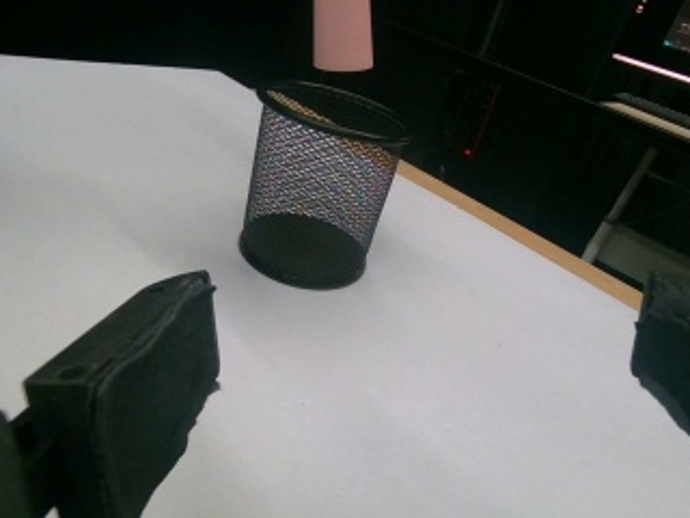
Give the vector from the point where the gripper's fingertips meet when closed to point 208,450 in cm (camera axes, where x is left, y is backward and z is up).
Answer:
(6.9, -6.6, -6.2)

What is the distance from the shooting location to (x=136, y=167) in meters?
0.357

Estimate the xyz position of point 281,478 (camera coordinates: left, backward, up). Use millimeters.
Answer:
(23, -174, -81)

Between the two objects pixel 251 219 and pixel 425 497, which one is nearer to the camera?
pixel 425 497

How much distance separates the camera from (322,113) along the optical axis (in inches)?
11.52

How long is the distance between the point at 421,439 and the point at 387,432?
0.052ft

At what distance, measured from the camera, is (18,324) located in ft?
0.680

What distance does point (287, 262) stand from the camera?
273 mm

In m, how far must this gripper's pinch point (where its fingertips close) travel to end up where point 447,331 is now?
0.174

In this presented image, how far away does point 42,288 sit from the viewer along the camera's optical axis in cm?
22.9

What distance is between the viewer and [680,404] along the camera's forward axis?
0.072m

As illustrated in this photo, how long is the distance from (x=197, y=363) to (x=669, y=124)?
134.2cm

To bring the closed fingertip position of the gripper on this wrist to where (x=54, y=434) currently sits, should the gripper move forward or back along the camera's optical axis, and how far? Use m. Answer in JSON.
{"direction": "back", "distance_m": 0.054}

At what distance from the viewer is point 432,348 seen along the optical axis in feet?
0.846

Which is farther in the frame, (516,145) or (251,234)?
(516,145)

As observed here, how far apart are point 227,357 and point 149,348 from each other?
0.157 m

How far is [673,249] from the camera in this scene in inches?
55.77

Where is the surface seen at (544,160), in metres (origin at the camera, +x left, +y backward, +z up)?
(-0.712, -1.613, 0.350)

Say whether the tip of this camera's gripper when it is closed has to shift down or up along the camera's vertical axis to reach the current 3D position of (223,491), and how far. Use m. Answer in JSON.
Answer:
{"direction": "down", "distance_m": 0.072}

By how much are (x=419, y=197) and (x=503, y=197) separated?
146.7 cm

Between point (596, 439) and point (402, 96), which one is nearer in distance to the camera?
point (596, 439)

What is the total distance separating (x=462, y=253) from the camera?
1.215ft

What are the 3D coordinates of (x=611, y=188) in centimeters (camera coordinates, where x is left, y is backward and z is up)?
(-88.8, -148.6, 23.4)

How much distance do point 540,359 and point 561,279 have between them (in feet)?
0.421

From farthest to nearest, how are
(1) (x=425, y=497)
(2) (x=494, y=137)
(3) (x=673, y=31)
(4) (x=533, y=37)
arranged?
(2) (x=494, y=137) > (4) (x=533, y=37) > (3) (x=673, y=31) > (1) (x=425, y=497)

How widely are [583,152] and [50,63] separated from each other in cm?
156.1

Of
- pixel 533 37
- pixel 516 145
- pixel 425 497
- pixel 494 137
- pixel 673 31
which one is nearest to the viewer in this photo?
pixel 425 497
